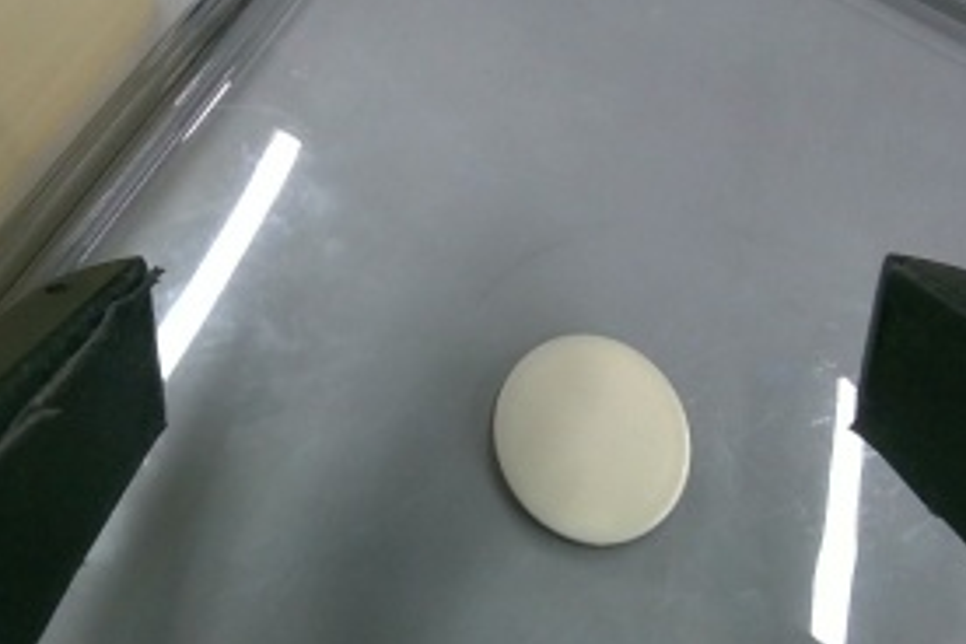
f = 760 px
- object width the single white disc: 0.035 m.
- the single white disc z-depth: 0.129 m.
